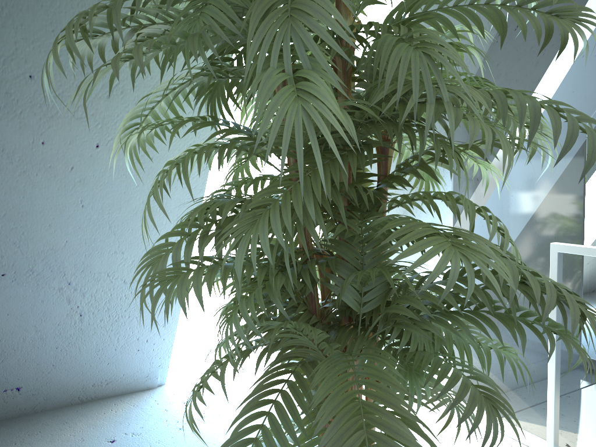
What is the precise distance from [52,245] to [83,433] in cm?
94

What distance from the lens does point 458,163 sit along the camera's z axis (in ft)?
2.82

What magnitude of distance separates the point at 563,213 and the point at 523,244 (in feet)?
0.69

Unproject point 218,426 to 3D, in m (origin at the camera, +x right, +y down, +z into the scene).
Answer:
(-0.36, 0.92, 2.33)

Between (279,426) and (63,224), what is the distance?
1.31 metres

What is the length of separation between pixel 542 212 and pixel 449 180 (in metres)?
0.50

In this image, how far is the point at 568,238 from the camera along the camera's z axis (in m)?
1.89

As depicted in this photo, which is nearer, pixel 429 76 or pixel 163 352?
pixel 429 76

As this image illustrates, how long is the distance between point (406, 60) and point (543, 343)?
513 mm

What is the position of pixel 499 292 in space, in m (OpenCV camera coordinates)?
(0.24, 0.08, 0.62)

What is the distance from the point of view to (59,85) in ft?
5.01

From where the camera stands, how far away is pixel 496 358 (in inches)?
87.0

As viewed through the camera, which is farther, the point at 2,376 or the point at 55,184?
the point at 2,376

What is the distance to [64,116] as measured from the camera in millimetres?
1595

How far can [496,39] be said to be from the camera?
2100 millimetres

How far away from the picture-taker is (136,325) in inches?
94.0

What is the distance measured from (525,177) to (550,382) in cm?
77

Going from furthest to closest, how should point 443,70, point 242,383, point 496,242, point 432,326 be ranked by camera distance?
point 242,383 → point 496,242 → point 443,70 → point 432,326

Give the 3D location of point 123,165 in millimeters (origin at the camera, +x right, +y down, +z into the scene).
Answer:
(-609, -204, 1796)

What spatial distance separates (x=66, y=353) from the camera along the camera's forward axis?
2317 millimetres

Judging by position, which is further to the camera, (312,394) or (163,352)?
(163,352)

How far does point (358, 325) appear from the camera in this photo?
1017 millimetres

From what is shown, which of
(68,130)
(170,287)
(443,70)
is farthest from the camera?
(68,130)
